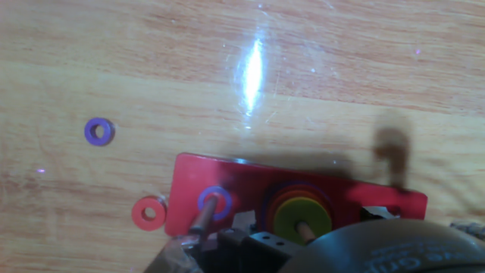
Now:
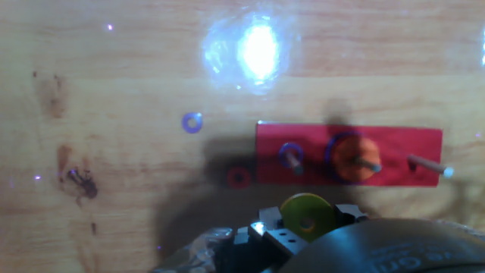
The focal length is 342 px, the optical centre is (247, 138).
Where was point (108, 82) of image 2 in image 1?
[2, 64]
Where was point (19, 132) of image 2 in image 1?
out of view
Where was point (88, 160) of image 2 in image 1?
out of view
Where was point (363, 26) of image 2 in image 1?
[342, 35]
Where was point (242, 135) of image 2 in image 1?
[165, 157]
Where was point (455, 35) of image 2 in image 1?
[465, 63]
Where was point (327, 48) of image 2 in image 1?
[292, 57]
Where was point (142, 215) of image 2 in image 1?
[20, 246]
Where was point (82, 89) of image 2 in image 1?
out of view
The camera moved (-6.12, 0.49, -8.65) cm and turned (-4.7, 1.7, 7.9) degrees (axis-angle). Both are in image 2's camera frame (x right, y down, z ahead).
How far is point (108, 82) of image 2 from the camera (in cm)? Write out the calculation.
Same point in image 1: (2, 64)
Lens distortion: small
Corrected for the turn = (2, 64) rotated by (4.7, -1.7, -7.9) degrees = (-28, 69)
Parallax in x = -28 - 108 = -136 px
Pixels from centre = -28 - 247 = -275 px
Depth = (focal length * move right - pixels from centre * move ahead) / parallax = (342 * (-6.12) - (-275) * (-8.65)) / (-136) = (-2093.04 - 2378.75) / (-136) = -4471.79 / (-136) = 32.9 cm
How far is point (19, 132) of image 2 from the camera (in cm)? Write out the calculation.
Same point in image 1: out of view, so can't triangulate
Depth ≈ 32.9 cm
